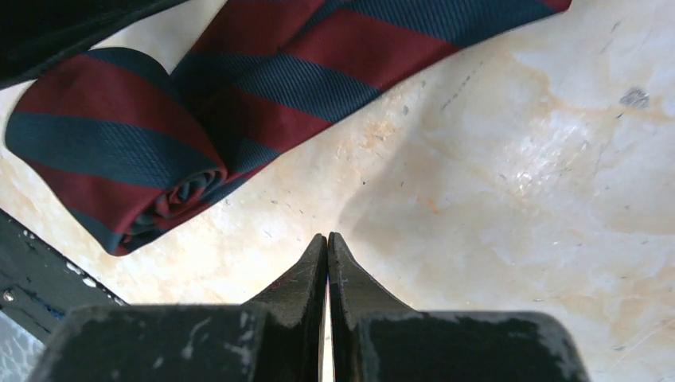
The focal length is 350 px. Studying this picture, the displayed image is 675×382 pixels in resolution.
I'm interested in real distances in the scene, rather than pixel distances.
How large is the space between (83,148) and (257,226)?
0.09m

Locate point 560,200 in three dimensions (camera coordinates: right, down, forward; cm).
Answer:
(8.4, 0.3, 12.8)

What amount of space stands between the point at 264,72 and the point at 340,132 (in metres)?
0.04

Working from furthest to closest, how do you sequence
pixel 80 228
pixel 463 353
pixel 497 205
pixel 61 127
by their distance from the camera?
pixel 80 228
pixel 497 205
pixel 61 127
pixel 463 353

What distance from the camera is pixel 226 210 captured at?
18.5 centimetres

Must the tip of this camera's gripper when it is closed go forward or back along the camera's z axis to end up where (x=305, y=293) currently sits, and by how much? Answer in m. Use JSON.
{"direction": "back", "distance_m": 0.065}

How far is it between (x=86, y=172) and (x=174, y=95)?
0.134ft

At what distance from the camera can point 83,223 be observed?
0.13m

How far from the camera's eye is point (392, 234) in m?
0.16

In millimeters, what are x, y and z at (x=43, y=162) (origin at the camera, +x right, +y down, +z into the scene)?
(-104, -11, 120)

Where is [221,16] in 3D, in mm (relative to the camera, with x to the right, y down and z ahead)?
(-49, -74, 144)

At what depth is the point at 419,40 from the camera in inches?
4.67

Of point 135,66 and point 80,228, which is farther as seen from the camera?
point 80,228

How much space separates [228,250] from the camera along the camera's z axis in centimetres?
19.5

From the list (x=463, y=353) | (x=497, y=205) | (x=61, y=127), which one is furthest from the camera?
(x=497, y=205)

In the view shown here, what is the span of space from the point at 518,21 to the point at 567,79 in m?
0.03

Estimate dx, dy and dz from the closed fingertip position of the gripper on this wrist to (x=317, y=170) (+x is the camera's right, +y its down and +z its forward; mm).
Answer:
(-5, -31, 9)

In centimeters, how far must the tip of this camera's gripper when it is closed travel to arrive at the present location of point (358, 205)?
2.2

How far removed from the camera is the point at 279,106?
0.14 m

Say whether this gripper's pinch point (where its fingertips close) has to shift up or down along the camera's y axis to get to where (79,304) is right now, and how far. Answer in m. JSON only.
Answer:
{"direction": "down", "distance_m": 0.068}

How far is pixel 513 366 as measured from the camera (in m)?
0.03

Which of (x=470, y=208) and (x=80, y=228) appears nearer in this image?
(x=470, y=208)

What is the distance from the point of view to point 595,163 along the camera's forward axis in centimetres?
12.0

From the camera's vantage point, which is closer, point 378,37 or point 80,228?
point 378,37

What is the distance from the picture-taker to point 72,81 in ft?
0.37

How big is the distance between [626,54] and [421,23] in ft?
0.21

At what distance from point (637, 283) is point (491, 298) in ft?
0.17
